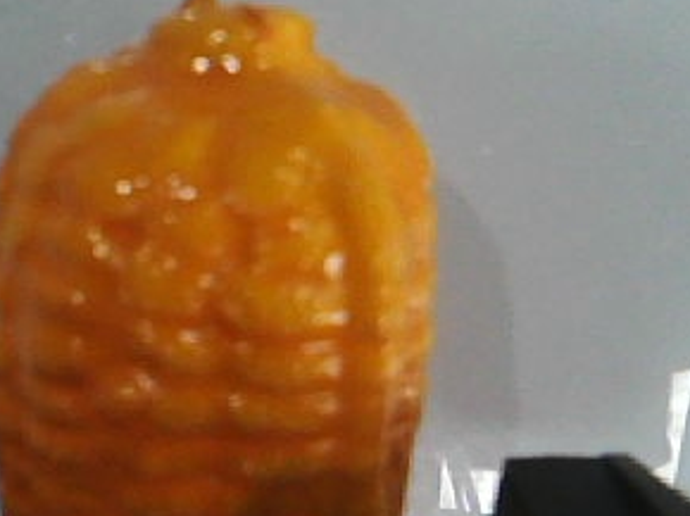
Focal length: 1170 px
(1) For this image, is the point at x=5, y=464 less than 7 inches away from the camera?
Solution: Yes.
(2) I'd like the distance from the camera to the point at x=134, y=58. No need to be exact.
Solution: Around 10 centimetres.
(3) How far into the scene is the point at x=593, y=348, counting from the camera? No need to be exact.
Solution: That's 14 centimetres.
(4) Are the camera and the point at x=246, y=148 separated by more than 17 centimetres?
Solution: No.
